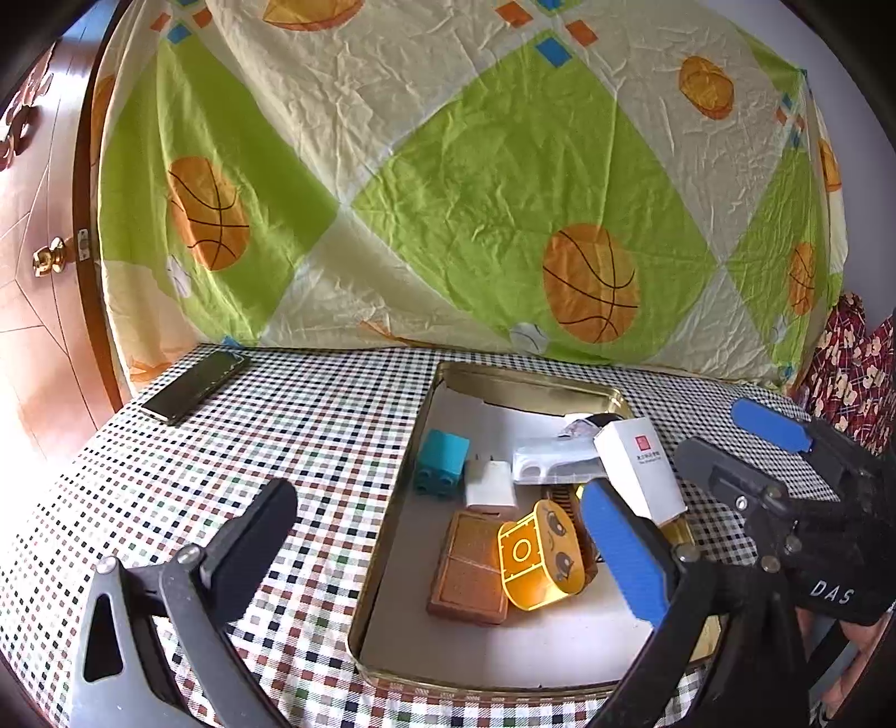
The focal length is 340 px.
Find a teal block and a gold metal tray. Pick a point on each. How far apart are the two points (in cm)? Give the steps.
Teal block: at (442, 462), depth: about 23.6 cm
Gold metal tray: at (392, 504), depth: about 19.8 cm
Offset in the image plane: about 3.6 cm
Depth offset = 23.6 - 19.8 = 3.8 cm
Straight-line distance = sqrt(offset in the image plane^2 + depth offset^2) = sqrt(3.6^2 + 3.8^2) = 5.2 cm
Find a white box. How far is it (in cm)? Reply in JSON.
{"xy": [638, 468], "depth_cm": 18.4}
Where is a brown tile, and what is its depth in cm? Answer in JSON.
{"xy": [471, 569], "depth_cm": 17.4}
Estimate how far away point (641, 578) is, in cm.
6.5
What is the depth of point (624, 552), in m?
0.076
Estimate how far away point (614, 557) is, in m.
0.081
